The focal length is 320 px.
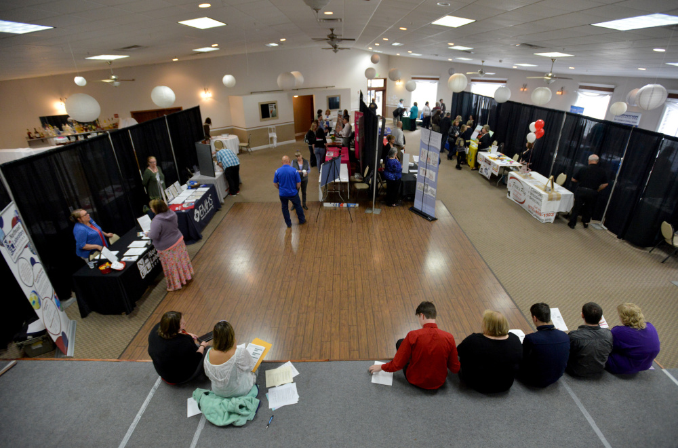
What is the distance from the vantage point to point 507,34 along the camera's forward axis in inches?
203

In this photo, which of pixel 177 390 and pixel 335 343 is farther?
pixel 335 343

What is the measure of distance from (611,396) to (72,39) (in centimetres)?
734

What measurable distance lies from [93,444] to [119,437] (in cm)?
18

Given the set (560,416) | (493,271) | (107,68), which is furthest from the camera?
(107,68)

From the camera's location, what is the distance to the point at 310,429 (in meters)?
2.52

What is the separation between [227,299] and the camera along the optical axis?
4508mm

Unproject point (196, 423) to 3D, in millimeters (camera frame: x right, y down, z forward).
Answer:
(-1151, 1617, 2574)

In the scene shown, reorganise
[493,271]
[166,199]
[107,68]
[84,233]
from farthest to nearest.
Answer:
1. [107,68]
2. [166,199]
3. [493,271]
4. [84,233]

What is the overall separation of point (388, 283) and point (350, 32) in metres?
6.91

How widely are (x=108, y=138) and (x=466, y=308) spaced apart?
20.4 feet

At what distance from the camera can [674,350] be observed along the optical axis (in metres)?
3.63

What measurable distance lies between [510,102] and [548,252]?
21.1 feet

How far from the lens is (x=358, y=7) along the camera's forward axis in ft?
15.2

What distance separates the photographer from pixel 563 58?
7359mm

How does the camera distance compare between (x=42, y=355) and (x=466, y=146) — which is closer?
(x=42, y=355)

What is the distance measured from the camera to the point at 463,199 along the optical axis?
8109 millimetres

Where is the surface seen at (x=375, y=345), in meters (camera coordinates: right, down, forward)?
(0.42, 1.41, 3.69)

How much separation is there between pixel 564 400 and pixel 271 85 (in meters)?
13.7

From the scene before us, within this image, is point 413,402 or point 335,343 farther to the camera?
point 335,343

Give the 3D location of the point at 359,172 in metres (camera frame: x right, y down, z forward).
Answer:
(0.60, -1.50, 9.19)

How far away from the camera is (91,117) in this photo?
4.32 meters

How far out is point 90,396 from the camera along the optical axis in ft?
9.34
